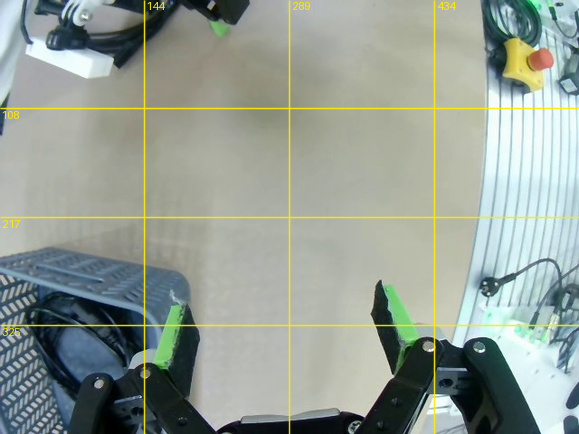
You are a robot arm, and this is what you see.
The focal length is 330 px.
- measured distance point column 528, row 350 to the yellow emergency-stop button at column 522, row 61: 498 mm
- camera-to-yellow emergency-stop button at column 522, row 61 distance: 413 mm
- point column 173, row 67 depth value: 302 mm
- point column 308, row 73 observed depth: 313 mm
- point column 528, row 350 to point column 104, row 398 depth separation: 354 mm
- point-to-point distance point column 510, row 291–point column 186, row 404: 623 mm
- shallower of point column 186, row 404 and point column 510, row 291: point column 186, row 404
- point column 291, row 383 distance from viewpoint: 350 mm
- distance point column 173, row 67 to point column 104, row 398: 320 mm
